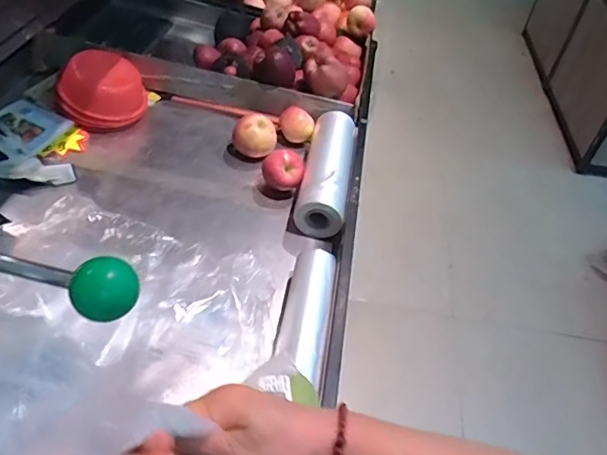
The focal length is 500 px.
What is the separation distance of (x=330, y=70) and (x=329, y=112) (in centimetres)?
8.8

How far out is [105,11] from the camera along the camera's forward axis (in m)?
1.33

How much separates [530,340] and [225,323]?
51.99 inches

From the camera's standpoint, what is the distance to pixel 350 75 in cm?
117.9

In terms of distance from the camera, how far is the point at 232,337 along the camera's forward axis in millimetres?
705

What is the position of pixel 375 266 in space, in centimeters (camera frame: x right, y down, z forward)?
(25.0, 13.6, 173.4)

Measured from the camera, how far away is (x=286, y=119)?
106.6 centimetres

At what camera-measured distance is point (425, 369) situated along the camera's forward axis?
1677 millimetres

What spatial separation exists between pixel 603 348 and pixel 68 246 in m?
1.62

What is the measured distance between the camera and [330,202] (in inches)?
34.90

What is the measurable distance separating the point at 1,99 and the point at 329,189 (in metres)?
0.70

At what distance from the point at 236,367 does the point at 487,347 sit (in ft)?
3.96

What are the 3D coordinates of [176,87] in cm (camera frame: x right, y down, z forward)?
(-28.3, -31.2, 111.4)

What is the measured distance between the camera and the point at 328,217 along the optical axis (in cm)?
87.6

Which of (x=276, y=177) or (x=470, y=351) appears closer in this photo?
(x=276, y=177)

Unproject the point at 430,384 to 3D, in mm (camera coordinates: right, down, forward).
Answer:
(422, 522, 1661)

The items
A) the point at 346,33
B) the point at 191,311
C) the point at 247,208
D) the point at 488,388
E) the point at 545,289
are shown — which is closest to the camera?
the point at 191,311

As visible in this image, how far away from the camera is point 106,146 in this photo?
987mm

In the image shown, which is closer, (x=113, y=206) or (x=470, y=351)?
(x=113, y=206)

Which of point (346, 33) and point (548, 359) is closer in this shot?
point (346, 33)

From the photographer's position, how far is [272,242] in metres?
0.90

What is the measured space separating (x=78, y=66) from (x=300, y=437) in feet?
2.82

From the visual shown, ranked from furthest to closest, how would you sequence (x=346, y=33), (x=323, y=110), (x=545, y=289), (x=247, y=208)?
1. (x=545, y=289)
2. (x=346, y=33)
3. (x=323, y=110)
4. (x=247, y=208)
